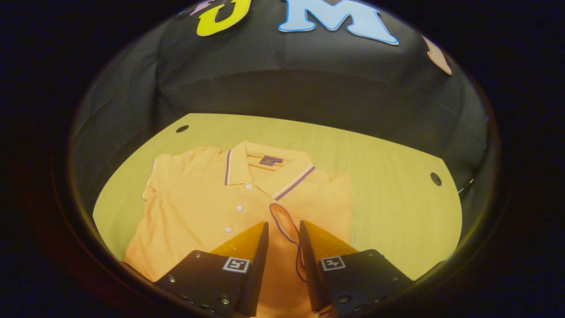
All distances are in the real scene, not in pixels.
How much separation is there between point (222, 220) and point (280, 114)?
375 millimetres

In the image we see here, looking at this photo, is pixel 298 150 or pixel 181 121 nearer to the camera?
pixel 298 150

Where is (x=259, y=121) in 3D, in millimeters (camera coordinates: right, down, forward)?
(-72, -143, 413)

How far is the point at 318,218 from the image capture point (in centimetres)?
18.1

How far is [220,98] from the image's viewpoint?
43.4 cm

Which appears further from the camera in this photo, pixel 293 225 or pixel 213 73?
pixel 213 73

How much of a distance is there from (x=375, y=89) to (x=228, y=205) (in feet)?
1.484

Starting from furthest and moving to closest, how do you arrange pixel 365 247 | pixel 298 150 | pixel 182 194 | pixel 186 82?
pixel 186 82
pixel 298 150
pixel 182 194
pixel 365 247

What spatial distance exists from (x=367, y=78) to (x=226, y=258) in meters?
0.457

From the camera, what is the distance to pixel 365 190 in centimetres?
21.7

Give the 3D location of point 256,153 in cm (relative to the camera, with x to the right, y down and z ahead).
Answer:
(-5.4, -2.1, 28.5)

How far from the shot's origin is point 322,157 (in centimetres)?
28.8

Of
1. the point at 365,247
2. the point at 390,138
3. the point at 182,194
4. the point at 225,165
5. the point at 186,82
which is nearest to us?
the point at 365,247

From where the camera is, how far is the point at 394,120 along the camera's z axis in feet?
0.989

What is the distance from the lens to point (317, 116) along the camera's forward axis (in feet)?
1.281

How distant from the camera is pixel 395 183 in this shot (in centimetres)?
22.2

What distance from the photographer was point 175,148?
0.311 meters

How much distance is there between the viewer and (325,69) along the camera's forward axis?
281 millimetres

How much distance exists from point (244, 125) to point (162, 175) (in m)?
0.280

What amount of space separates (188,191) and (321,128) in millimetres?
368

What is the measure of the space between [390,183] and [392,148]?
0.518 feet

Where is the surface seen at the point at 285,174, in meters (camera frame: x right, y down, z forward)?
(0.005, 0.024, 0.248)

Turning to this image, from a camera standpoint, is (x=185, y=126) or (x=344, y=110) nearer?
(x=344, y=110)
